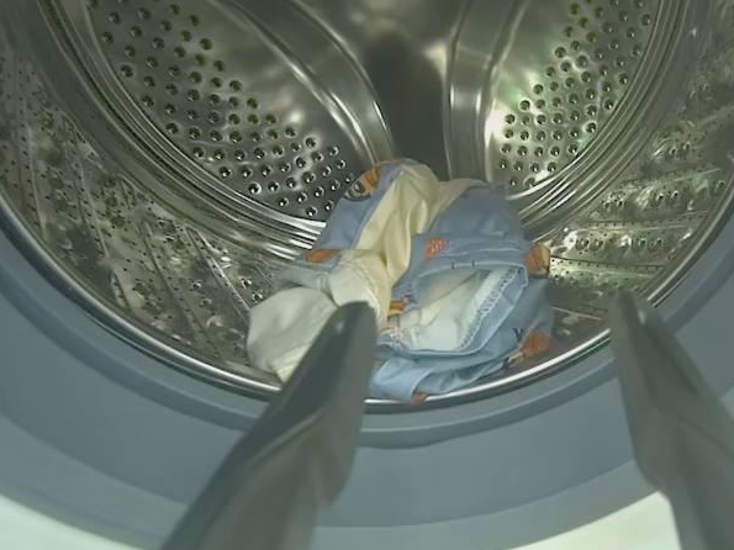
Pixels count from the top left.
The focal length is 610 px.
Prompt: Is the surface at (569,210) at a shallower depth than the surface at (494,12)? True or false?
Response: false

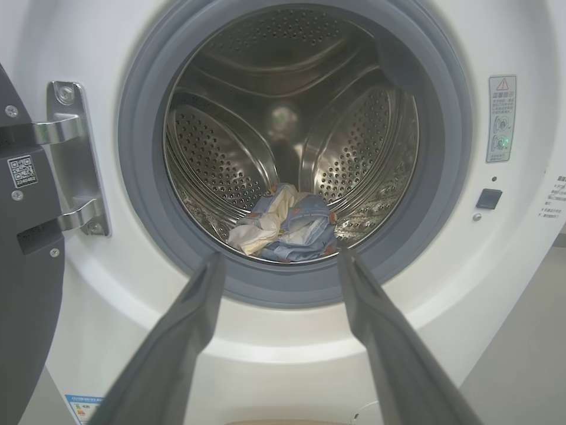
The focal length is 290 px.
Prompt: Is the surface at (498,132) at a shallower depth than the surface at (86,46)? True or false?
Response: false

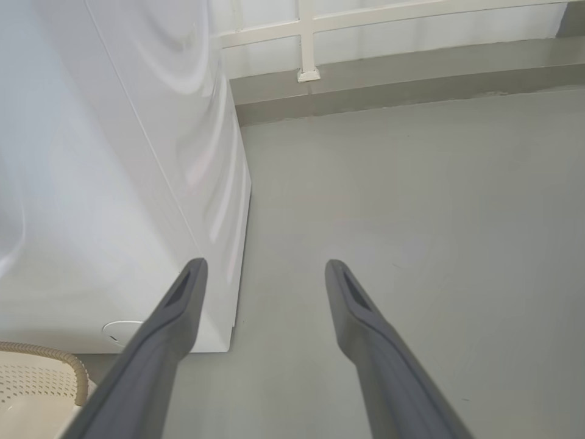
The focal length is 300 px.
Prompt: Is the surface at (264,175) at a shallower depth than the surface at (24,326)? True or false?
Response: false

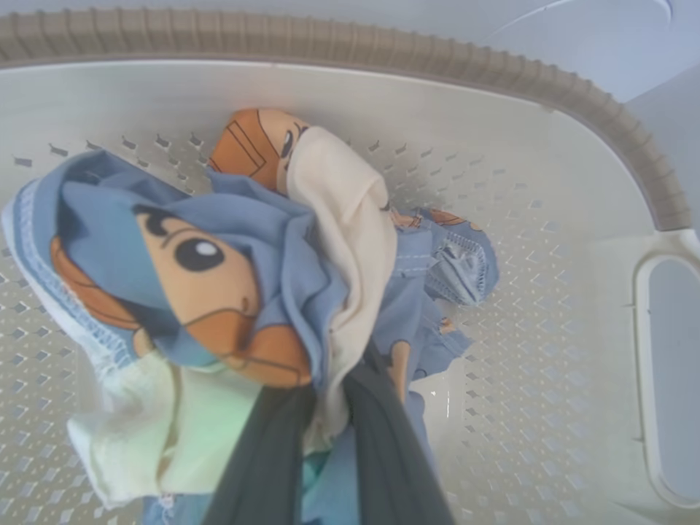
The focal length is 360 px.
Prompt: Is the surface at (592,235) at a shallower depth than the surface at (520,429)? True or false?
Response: true

